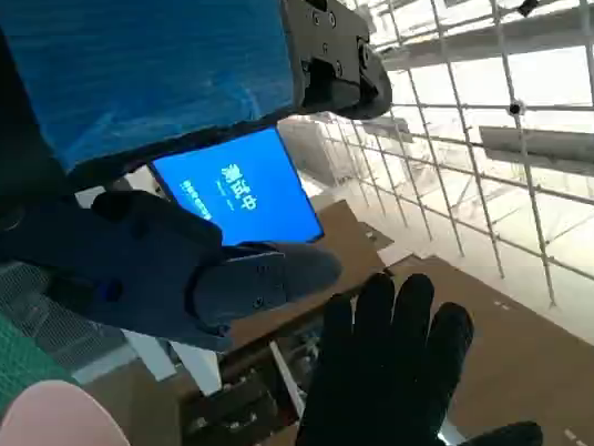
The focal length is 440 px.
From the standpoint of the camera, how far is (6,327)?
18.51 inches

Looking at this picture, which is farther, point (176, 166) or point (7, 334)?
point (176, 166)

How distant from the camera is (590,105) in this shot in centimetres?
281.6

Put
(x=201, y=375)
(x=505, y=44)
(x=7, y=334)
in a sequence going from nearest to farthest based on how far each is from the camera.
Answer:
(x=7, y=334) < (x=201, y=375) < (x=505, y=44)

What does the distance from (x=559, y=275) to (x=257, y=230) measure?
10.373 ft

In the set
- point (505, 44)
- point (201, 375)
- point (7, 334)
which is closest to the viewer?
point (7, 334)

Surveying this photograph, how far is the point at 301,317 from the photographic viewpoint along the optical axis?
3.585 m

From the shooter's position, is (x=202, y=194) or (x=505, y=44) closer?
(x=202, y=194)

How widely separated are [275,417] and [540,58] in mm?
3047

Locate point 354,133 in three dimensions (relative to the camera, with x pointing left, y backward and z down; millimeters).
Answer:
(-745, -5677, -1158)

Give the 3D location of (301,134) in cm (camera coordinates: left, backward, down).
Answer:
(-6.9, -575.8, -115.6)

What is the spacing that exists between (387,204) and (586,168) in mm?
2590

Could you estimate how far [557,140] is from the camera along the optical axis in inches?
125.06

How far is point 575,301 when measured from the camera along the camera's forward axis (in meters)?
3.273

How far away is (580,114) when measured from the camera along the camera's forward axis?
292.5cm

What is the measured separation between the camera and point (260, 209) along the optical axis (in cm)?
133.4

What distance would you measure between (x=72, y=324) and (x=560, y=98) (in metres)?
3.250

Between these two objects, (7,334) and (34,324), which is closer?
(7,334)

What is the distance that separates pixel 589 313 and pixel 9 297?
359.6cm

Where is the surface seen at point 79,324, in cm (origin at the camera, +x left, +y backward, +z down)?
(63.4, -126.2, 29.6)

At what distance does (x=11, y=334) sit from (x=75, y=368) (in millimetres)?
904

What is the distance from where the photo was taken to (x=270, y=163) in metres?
1.317

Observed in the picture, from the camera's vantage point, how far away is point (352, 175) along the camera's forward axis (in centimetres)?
580.2
